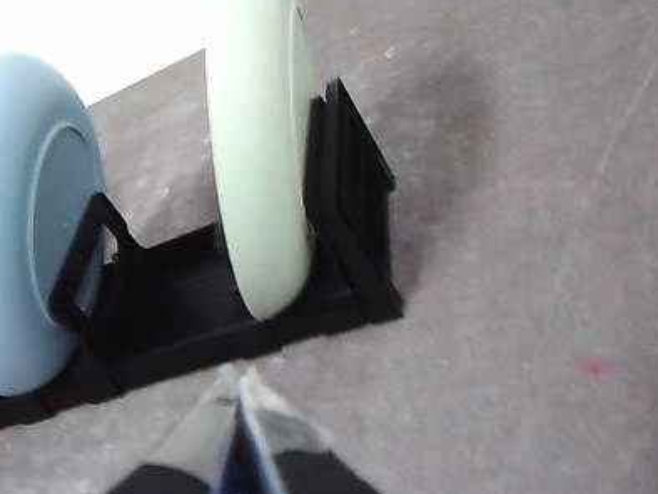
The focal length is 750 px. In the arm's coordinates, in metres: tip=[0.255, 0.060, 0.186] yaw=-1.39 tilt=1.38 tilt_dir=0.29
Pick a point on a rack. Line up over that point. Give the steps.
Rack: at (192, 292)
Spot straight below the gripper: below the picture
Gap right in the picture ≈ -0.118 m
Gap up in the picture ≈ 0.287 m
Picture right, in the arm's axes = (cos(yaw), sin(yaw)) = (cos(-1.39), sin(-1.39)) = (0.180, -0.984)
Picture up, in the arm's axes = (-sin(yaw), cos(yaw)) = (0.984, 0.180)
Move = gap right × picture right + gap up × picture up = -0.118 × (0.180, -0.984) + 0.287 × (0.984, 0.180) = (0.261, 0.168) m
Goal = tip + move = (0.255, 0.060) + (0.261, 0.168) = (0.516, 0.228) m
Length of the move = √(0.261² + 0.168²) = 0.310 m
Lined up before moving (within 0.02 m)? 0.310 ≥ 0.02, so no
